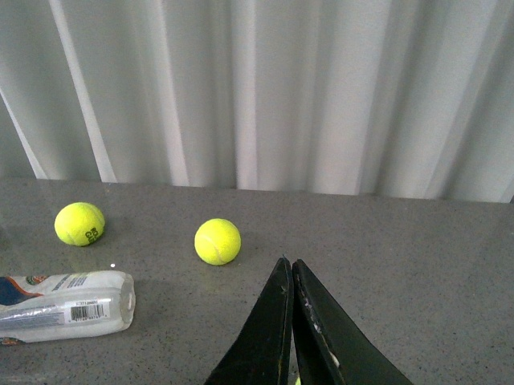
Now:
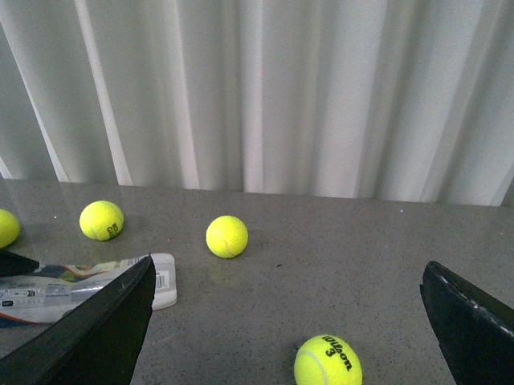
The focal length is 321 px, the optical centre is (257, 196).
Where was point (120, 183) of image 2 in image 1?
[103, 180]
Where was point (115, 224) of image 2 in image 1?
[94, 229]
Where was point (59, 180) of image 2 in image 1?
[37, 177]
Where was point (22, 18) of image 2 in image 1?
out of view
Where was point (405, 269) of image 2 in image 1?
[412, 275]
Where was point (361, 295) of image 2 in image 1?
[365, 306]
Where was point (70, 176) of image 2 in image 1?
[48, 172]
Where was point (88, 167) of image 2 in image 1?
[69, 163]
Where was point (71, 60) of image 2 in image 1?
[44, 45]
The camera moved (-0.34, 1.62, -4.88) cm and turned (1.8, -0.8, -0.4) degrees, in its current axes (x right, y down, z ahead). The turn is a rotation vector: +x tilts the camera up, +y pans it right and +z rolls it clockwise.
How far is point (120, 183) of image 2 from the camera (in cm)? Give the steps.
Same point in image 1: (103, 180)
Lens distortion: small
With the camera's turn undone = (103, 180) rotated by (-1.8, 0.8, 0.4) degrees = (109, 189)
Disparity in x = 109 - 120 = -11 px
Pixels from centre = 109 - 257 = -148 px
Depth = (focal length × move right - pixels from centre × move ahead) / disparity = (321 × (-0.34) - (-148) × (-4.88)) / (-11) = (-109.14 - 722.24) / (-11) = -831.38 / (-11) = 75.6 cm
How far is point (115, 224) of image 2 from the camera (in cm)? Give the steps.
Same point in image 1: (94, 229)
Lens distortion: small
With the camera's turn undone = (94, 229) rotated by (-1.8, 0.8, 0.4) degrees = (99, 238)
Disparity in x = 99 - 115 = -16 px
Pixels from centre = 99 - 257 = -158 px
Depth = (focal length × move right - pixels from centre × move ahead) / disparity = (321 × (-0.34) - (-158) × (-4.88)) / (-16) = (-109.14 - 771.04) / (-16) = -880.18 / (-16) = 55.0 cm
